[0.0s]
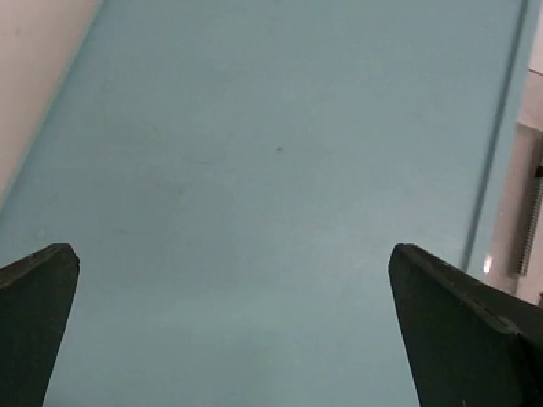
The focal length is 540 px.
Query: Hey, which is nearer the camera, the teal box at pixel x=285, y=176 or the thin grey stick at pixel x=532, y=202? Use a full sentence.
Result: Comparing the teal box at pixel x=285, y=176 with the thin grey stick at pixel x=532, y=202, the nearer to the camera is the teal box.
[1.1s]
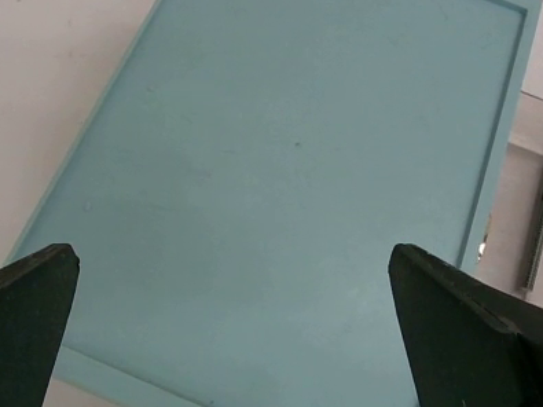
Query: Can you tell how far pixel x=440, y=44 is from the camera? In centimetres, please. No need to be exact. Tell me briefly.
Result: Along the camera's viewing axis, pixel x=440, y=44 is 34 cm out.
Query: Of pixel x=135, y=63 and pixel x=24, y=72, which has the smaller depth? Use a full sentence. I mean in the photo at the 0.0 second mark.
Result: In the depth comparison of pixel x=135, y=63 and pixel x=24, y=72, the closer one is pixel x=135, y=63.
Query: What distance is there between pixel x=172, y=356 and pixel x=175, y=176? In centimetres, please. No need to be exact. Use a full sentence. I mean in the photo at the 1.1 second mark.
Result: The real-world distance between pixel x=172, y=356 and pixel x=175, y=176 is approximately 10 cm.
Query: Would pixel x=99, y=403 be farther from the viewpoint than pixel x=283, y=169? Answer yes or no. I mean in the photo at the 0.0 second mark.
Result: No
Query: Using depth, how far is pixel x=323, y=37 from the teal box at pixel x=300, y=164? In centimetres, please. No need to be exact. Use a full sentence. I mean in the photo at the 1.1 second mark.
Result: The teal box at pixel x=300, y=164 lies at a distance from pixel x=323, y=37 of about 9 cm.
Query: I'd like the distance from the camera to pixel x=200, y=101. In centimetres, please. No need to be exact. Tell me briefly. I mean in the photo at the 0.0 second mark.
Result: The distance between the lens and pixel x=200, y=101 is 27 cm.
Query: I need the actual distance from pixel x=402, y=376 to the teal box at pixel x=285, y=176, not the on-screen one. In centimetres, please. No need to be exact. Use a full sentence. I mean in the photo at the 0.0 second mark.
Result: A string stretched from pixel x=402, y=376 to the teal box at pixel x=285, y=176 would measure 11 cm.
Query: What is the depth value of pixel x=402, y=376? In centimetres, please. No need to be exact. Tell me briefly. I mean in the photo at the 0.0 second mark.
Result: Measured from the camera, pixel x=402, y=376 is 25 cm away.
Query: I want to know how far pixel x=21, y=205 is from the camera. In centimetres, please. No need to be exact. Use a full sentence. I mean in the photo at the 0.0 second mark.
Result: As far as I can tell, pixel x=21, y=205 is 25 cm from the camera.
